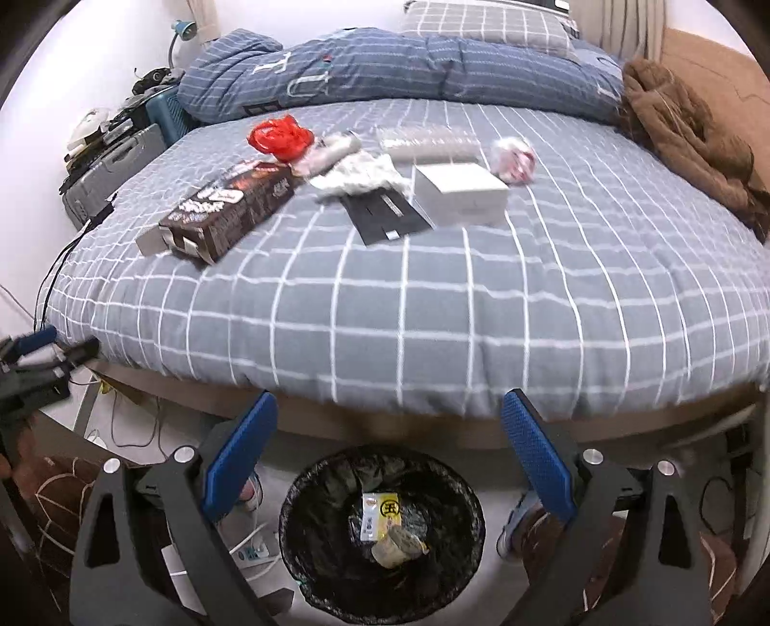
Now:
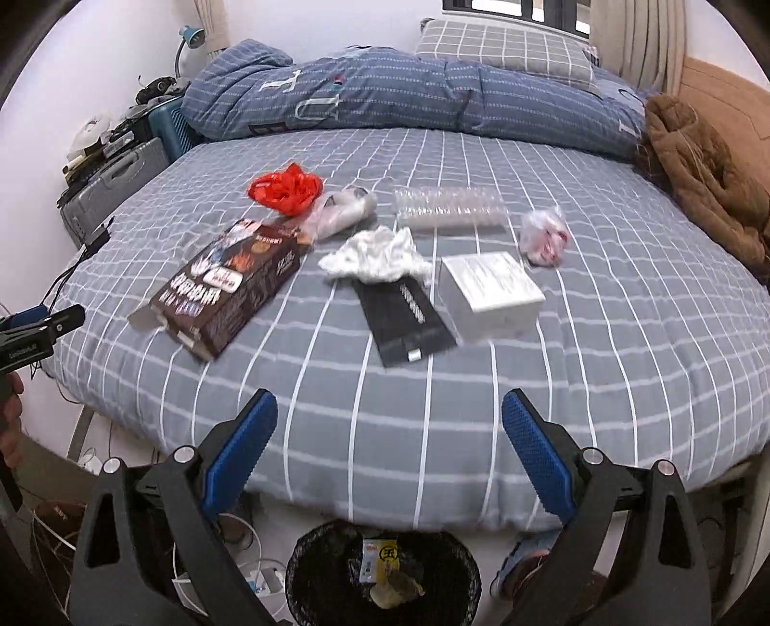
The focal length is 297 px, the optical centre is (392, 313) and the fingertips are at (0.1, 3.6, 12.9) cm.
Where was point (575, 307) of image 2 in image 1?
[546, 213]
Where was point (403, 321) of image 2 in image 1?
[383, 215]
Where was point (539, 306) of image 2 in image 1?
[506, 195]
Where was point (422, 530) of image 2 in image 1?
[410, 417]
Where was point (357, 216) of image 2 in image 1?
[344, 151]
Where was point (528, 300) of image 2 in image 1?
[494, 188]
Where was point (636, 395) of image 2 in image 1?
[615, 280]
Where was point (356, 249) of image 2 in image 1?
[342, 170]
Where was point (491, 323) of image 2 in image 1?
[461, 208]
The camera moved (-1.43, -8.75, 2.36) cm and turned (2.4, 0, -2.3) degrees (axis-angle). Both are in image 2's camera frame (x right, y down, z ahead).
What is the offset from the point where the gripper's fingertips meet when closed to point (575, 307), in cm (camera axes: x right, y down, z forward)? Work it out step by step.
Same point in image 1: (546, 213)
Lens distortion: too large to triangulate
Depth by eye ~ 26.7 cm
Right of the camera ~ 19.1 cm
Down from the camera ~ -0.6 cm
From the fingertips = (right, down, depth) - fingertips = (19.1, -0.6, 26.7) - (0.1, 3.6, 12.9) = (19.0, -4.2, 13.8) cm
Would the fingertips close on that exact spot? no
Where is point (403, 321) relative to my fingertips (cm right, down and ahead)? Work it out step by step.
Same point in image 1: (383, 215)
Lens distortion: small
With the camera's turn undone = (383, 215) rotated by (-2.4, 0, 2.3) degrees = (387, 228)
Parallax in y = 228 - 321 = -93 px
Pixels from centre = 228 - 313 = -85 px
Depth = (focal length * move down - pixels from centre * move ahead) / parallax = (297 * (-8.75) - (-85) * 2.36) / (-93) = (-2598.75 - (-200.6)) / (-93) = -2398.15 / (-93) = 25.8 cm
Right of the camera = (x - centre x) * depth / focal length = (403 - 392) * 25.8 / 297 = 1.0 cm
Down from the camera = (y - centre y) * depth / focal length = (321 - 313) * 25.8 / 297 = 0.7 cm
From the fingertips = (right, down, depth) - fingertips = (1.0, 0.7, 25.8) - (0.1, 3.6, 12.9) = (0.9, -2.9, 12.9) cm
Would the fingertips close on that exact spot? no
